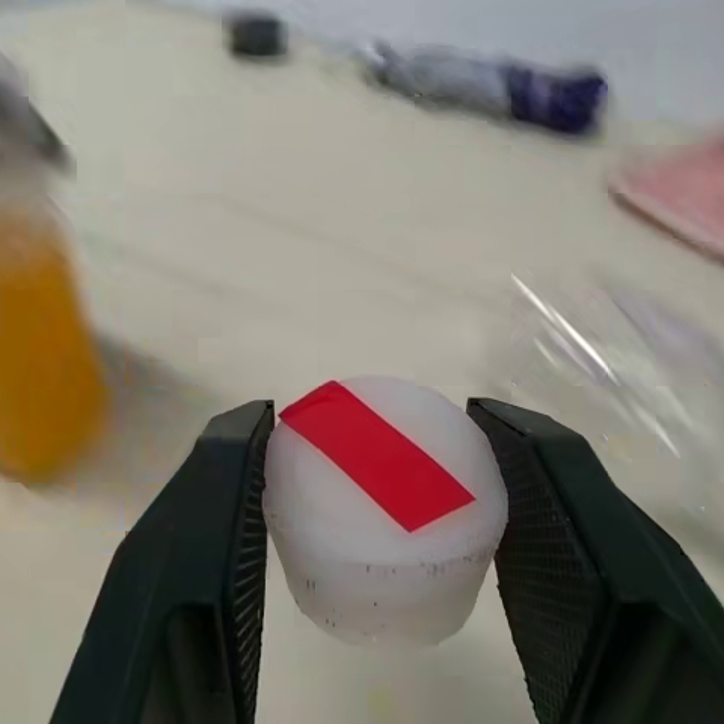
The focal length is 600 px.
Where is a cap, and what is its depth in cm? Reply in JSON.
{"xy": [385, 507], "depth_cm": 7.6}
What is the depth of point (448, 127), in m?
0.51
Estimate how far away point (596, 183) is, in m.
0.44
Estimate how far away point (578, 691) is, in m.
0.06
